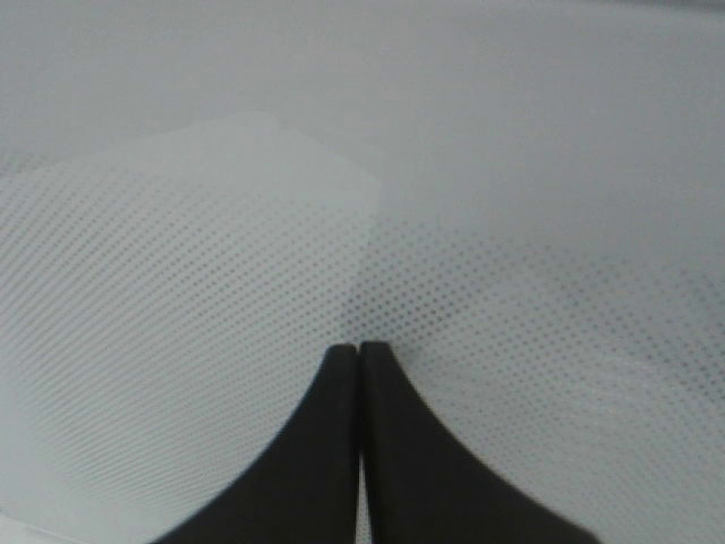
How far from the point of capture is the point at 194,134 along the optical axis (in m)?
0.13

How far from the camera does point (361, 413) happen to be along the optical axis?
9.7cm

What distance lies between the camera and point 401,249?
4.94 inches

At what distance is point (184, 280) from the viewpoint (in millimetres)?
145

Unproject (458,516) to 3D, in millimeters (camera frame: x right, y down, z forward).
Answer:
(11, 29, 61)

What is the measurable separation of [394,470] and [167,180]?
0.301ft

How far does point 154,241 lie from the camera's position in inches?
5.62

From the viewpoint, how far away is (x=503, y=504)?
0.06m

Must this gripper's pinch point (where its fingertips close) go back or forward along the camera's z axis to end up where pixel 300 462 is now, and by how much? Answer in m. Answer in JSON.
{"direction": "back", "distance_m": 0.045}

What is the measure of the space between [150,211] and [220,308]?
30 mm

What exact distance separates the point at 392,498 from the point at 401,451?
11 millimetres

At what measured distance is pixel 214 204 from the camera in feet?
0.44

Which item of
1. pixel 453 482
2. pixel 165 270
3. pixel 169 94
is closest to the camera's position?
pixel 453 482

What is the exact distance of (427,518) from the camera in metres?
0.06

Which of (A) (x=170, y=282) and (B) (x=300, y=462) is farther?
(A) (x=170, y=282)

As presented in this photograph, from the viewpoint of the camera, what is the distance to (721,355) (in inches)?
4.57

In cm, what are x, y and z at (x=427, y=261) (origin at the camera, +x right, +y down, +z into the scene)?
(1.5, 0.3, 12.5)

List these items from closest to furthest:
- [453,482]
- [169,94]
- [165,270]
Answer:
[453,482] → [169,94] → [165,270]

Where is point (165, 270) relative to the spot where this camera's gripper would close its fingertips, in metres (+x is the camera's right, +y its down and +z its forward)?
(-0.050, -0.026, 0.025)

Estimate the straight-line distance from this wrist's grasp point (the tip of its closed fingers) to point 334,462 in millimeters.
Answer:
46

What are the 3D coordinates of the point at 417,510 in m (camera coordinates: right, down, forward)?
(0.006, 0.030, 0.063)

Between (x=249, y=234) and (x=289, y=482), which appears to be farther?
(x=249, y=234)

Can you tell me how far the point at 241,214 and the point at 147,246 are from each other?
0.03 m

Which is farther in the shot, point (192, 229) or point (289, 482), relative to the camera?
point (192, 229)

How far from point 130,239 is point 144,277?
0.01 metres
